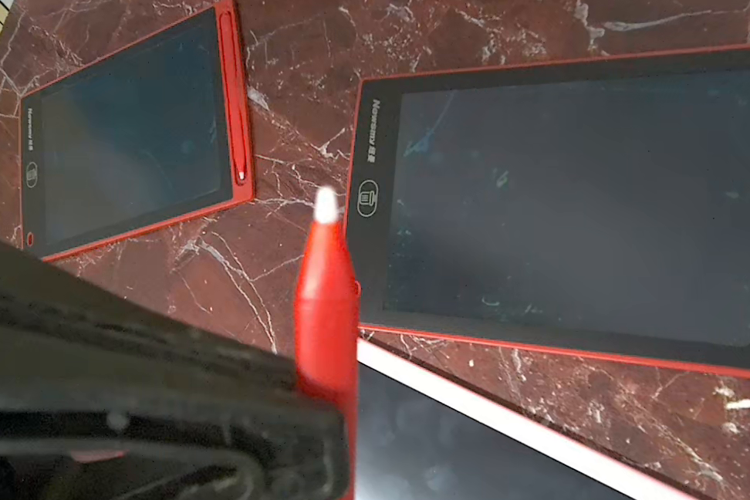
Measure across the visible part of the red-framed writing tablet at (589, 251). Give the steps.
True size ~ 14.3 cm
Edges: (589, 59), (589, 356)
Size in pixels = 356 - 59 = 297 px
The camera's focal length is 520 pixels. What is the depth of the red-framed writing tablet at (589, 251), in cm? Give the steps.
Depth = focal length * true size / size in pixels = 520 * 14.3 / 297 = 25.0 cm
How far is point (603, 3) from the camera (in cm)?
27.5
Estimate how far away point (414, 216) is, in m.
0.299
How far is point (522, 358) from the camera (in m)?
0.270
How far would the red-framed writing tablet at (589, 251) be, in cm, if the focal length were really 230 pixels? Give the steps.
Depth = focal length * true size / size in pixels = 230 * 14.3 / 297 = 11.1 cm
